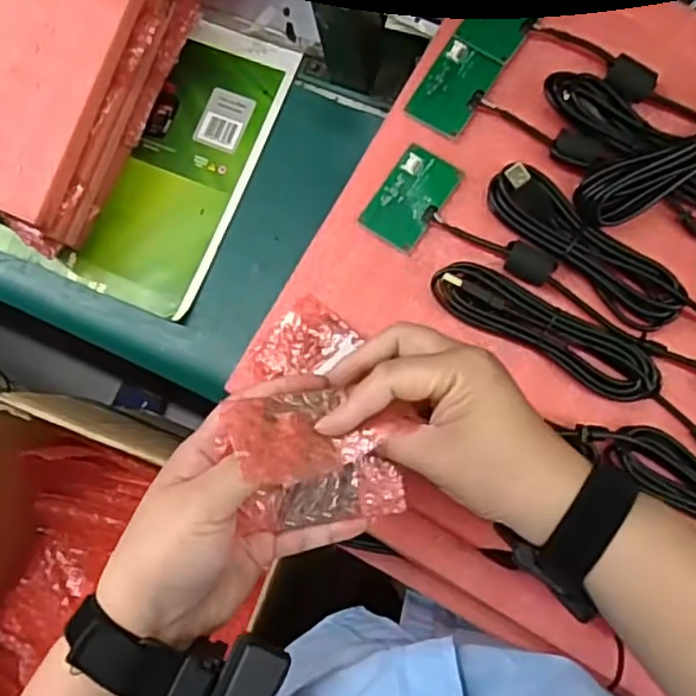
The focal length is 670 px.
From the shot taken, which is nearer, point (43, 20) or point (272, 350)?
point (272, 350)

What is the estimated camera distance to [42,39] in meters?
0.553

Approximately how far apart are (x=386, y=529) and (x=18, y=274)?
1.412 feet

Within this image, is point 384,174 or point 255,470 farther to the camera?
point 384,174

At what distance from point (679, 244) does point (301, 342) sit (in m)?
0.263

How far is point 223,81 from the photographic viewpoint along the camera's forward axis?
65.4 centimetres

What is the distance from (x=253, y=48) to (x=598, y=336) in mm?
439

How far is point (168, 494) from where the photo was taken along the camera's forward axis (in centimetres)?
31.5

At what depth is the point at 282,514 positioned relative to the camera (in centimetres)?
34.8

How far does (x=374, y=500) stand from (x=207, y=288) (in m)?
0.332

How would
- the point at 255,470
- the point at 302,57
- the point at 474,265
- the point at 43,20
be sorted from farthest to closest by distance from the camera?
the point at 302,57
the point at 43,20
the point at 474,265
the point at 255,470

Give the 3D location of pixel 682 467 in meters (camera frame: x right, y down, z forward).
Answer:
(0.211, 0.075, 0.424)

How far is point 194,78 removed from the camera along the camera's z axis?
0.660 metres

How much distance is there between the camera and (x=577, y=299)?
0.446m

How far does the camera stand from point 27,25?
55.4 centimetres

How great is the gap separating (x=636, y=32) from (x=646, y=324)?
198mm

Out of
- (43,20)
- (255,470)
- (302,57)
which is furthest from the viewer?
(302,57)

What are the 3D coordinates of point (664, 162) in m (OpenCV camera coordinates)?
(0.200, -0.117, 0.425)

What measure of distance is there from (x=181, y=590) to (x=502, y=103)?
14.78 inches

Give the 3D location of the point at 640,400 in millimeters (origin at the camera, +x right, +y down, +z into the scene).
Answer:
(193, 35, 443)

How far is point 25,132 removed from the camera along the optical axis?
553mm

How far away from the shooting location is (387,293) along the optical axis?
47.2 centimetres
